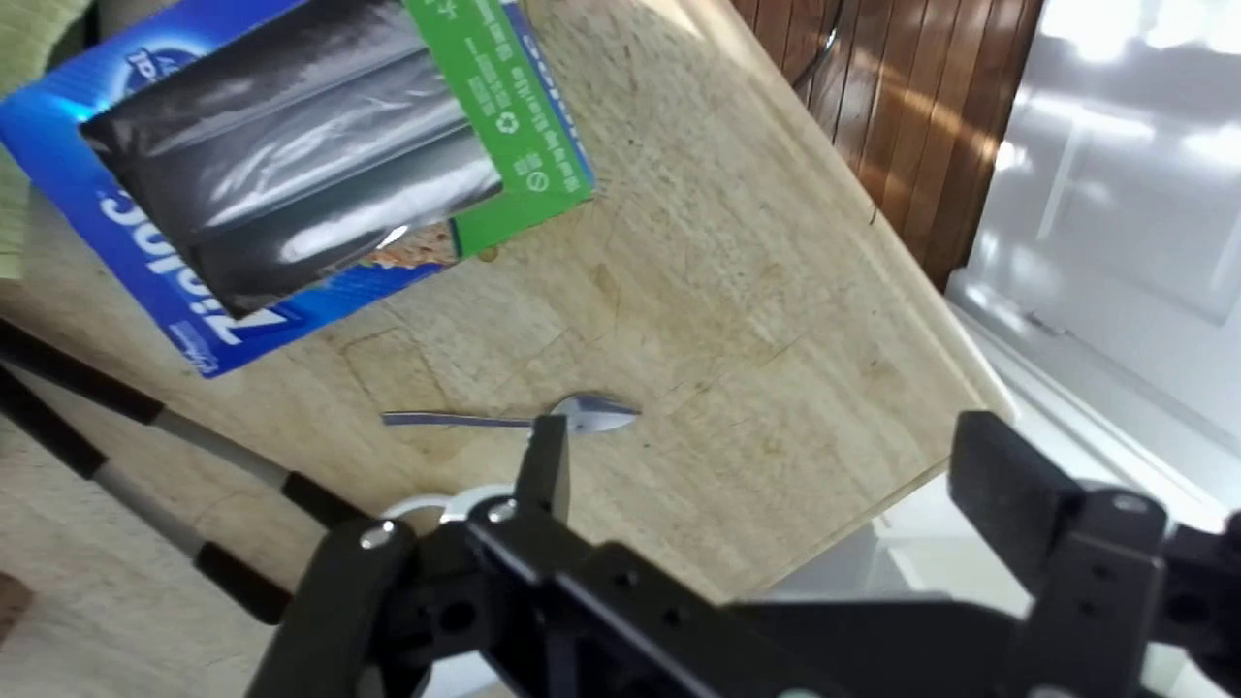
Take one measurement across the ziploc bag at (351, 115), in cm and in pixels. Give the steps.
Physical size ≈ 19.8 cm
Endpoints: (88, 242), (527, 32)
Size in the image = √((527 - 88)² + (242 - 32)²) = 487 px
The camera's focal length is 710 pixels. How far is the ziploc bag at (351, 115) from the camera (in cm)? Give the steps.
Distance = focal length · physical size / size in the image = 710 · 19.8 / 487 = 28.9 cm
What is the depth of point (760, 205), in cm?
38.3
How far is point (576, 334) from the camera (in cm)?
41.0
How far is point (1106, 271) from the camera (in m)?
1.017
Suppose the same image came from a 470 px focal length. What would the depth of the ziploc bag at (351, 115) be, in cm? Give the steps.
Distance = focal length · physical size / size in the image = 470 · 19.8 / 487 = 19.1 cm
